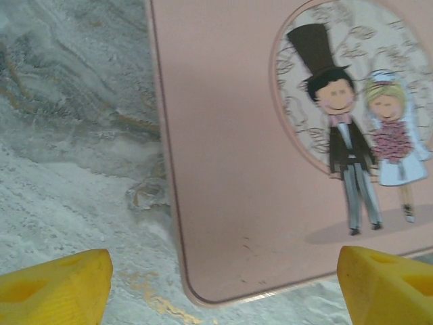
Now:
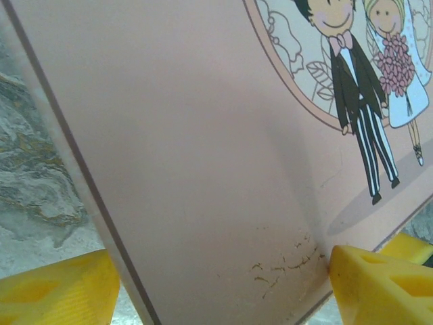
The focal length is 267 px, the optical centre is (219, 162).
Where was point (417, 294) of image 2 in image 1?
on the gripper
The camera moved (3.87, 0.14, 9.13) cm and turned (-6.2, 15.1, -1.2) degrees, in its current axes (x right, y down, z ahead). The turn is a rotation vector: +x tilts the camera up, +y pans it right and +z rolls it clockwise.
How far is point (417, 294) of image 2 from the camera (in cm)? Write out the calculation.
Match in image 1: it moves with the camera, so can't triangulate
Depth by eye: about 7.0 cm
